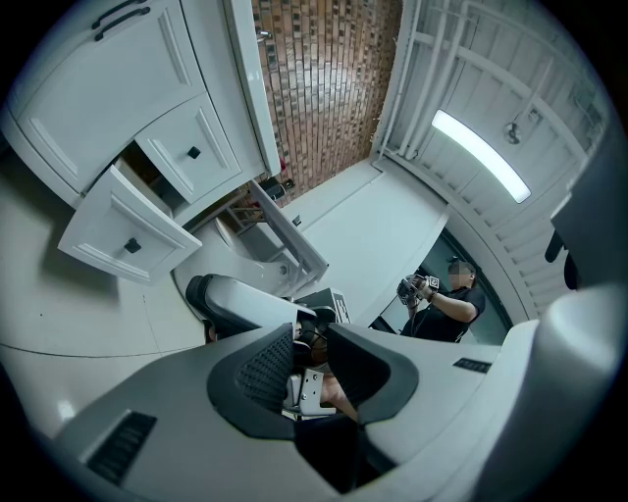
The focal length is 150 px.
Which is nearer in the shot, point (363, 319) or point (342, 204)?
point (363, 319)

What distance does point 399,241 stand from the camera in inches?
54.00

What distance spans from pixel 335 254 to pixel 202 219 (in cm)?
111.8

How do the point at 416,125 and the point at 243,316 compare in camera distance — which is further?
the point at 416,125

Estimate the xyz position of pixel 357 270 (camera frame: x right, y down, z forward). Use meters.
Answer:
(0.388, 0.189, 1.267)

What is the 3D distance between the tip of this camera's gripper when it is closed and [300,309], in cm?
2.7

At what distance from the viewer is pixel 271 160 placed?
48.4 cm

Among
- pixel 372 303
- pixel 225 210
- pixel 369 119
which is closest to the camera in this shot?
pixel 225 210

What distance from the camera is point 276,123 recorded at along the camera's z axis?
803 mm

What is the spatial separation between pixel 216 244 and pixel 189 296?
2.414 ft

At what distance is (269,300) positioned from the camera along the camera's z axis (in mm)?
102

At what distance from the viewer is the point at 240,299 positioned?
0.087m

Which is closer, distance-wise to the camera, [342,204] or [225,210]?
[225,210]

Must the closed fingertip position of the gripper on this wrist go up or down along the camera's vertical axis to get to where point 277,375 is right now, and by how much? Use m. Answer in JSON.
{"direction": "down", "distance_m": 0.034}

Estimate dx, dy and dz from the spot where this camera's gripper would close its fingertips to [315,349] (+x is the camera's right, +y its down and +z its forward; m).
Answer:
(-0.006, 0.044, 0.017)

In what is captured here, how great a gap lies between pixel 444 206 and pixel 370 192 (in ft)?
3.520

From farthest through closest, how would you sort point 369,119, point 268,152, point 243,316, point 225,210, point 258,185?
point 369,119 > point 225,210 > point 258,185 > point 268,152 > point 243,316

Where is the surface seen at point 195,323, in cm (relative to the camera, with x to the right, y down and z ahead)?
(-59.9, 37.9, 58.7)

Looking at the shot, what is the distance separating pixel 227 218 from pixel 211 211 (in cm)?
13.0

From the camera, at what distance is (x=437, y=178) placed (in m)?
1.545

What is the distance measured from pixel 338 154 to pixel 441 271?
6.147 ft

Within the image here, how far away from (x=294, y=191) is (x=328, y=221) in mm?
473

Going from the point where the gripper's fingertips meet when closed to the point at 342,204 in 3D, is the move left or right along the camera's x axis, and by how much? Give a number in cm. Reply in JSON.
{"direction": "right", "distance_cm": 30.9}

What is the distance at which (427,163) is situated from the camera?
1.593 meters

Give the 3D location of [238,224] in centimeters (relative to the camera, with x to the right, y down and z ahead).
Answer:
(-61.0, -20.2, 112.4)

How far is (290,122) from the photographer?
86.1 cm

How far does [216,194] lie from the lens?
0.460 meters
